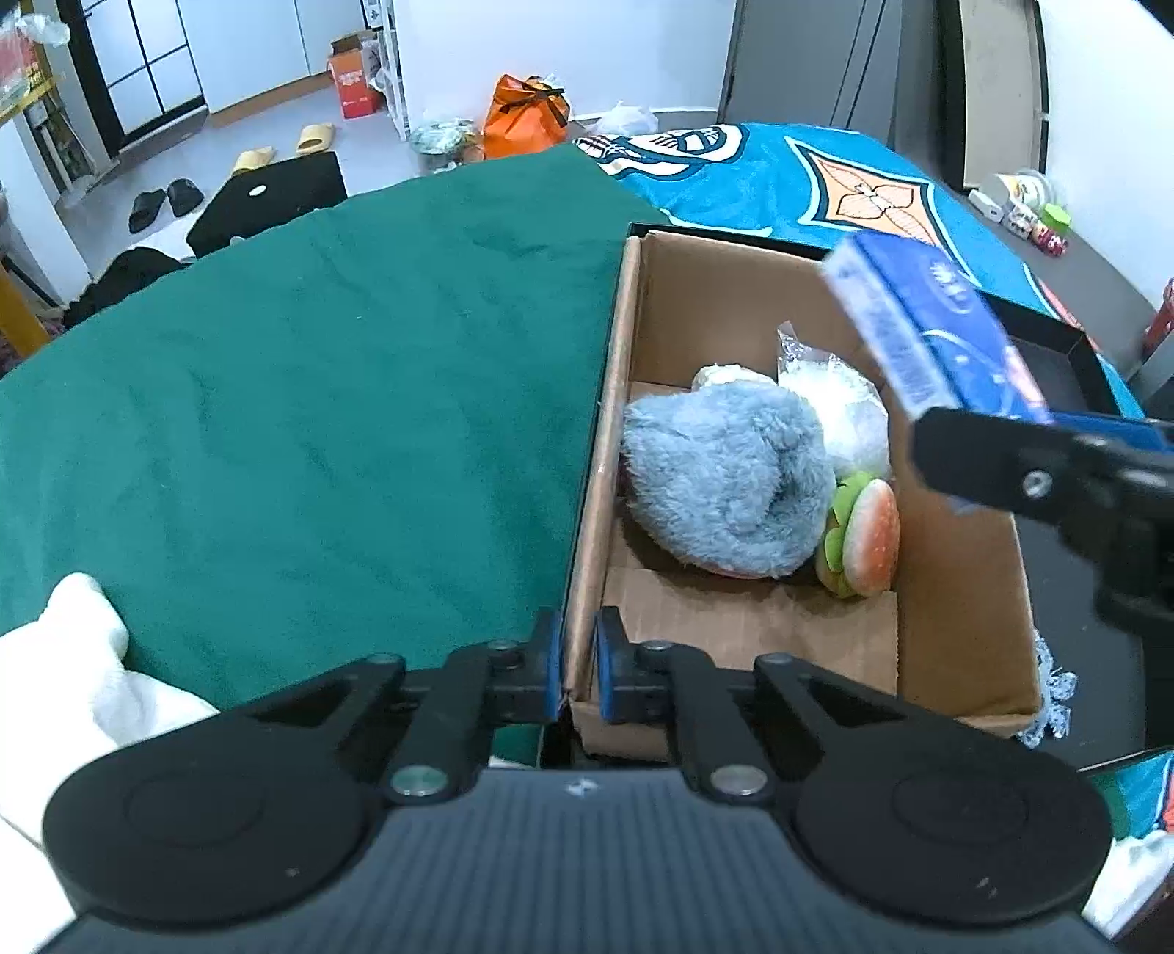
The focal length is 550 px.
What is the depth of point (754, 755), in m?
0.063
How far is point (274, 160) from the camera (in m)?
1.317
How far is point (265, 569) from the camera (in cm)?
24.5
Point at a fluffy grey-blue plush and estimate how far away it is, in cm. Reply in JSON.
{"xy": [731, 478], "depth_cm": 18.6}
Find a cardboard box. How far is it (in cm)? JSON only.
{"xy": [947, 641], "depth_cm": 17.2}
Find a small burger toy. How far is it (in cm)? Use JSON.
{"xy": [862, 538], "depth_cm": 19.5}
